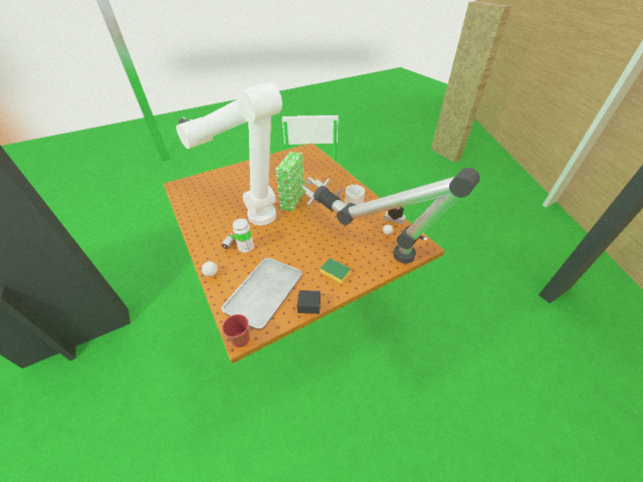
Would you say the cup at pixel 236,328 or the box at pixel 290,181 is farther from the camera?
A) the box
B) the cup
A
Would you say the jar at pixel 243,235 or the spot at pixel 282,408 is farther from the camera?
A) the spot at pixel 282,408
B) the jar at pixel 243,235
A
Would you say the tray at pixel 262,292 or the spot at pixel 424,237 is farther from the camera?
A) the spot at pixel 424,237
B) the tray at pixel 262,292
A
